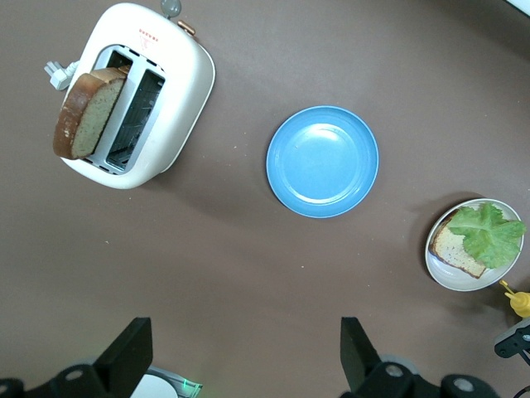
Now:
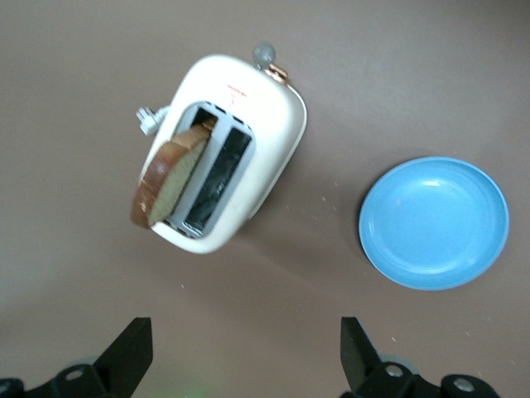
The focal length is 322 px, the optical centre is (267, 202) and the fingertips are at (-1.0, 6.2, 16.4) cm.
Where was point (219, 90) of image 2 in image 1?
[131, 34]
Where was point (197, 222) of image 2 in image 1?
[118, 163]
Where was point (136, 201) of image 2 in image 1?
[58, 128]
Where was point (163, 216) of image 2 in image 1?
[84, 153]
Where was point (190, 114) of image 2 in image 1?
[105, 55]
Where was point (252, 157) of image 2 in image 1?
[167, 95]
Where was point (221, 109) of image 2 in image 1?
[135, 52]
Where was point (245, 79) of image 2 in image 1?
[155, 25]
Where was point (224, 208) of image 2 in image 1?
[145, 143]
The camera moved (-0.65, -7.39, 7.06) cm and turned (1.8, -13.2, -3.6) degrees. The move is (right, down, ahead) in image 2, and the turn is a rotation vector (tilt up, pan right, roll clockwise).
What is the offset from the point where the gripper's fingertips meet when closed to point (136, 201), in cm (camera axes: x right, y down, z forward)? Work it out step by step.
Same point in image 1: (58, 128)
Lens distortion: small
Without the rotation = (58, 128) rotated by (-1.8, 13.2, 3.6) degrees = (156, 137)
Shift in y = 137 - 201 = -64 px
Pixels from centre = 137 - 202 = -65 px
Depth = (focal length · move down - pixels from centre · move ahead) / shift = (322 · (-7.39) - (-65) · 7.06) / (-64) = (-2379.58 - (-458.9)) / (-64) = -1920.68 / (-64) = 30.0 cm
Right of the camera = (x - centre x) · depth / focal length = (136 - 267) · 30.0 / 322 = -12.2 cm
Down from the camera = (y - centre y) · depth / focal length = (201 - 202) · 30.0 / 322 = -0.1 cm
From the fingertips = (right, down, depth) - fingertips = (-12.2, -0.1, 30.0) - (-1.0, 6.2, 16.4) = (-11.2, -6.3, 13.6) cm
Between the fingers? no
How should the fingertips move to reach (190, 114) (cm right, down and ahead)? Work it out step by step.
Same point in image 1: (105, 55)
Lens distortion: small
Without the rotation = (105, 55) rotated by (-1.8, 13.2, 3.6) degrees = (199, 71)
Shift in y = 71 - 114 = -43 px
Pixels from centre = 71 - 202 = -131 px
Depth = (focal length · move down - pixels from centre · move ahead) / shift = (322 · (-7.39) - (-131) · 7.06) / (-43) = (-2379.58 - (-924.86)) / (-43) = -1454.72 / (-43) = 33.8 cm
Right of the camera = (x - centre x) · depth / focal length = (190 - 267) · 33.8 / 322 = -8.1 cm
Down from the camera = (y - centre y) · depth / focal length = (114 - 202) · 33.8 / 322 = -9.2 cm
From the fingertips = (right, down, depth) - fingertips = (-8.1, -9.2, 33.8) - (-1.0, 6.2, 16.4) = (-7.1, -15.4, 17.4) cm
Between the fingers? no
